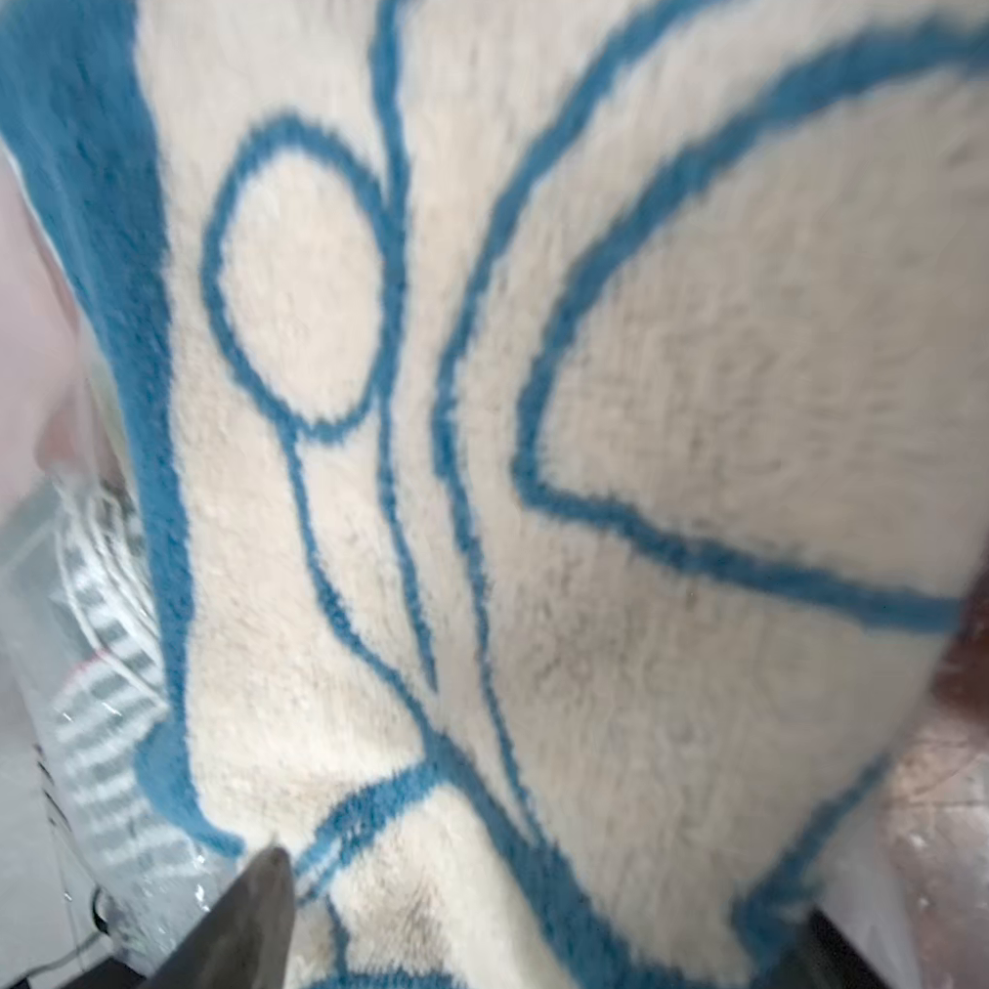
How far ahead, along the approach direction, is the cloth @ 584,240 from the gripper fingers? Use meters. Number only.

0.016

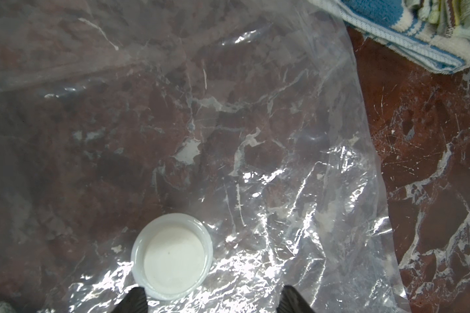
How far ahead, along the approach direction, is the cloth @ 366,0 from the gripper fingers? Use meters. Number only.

0.144

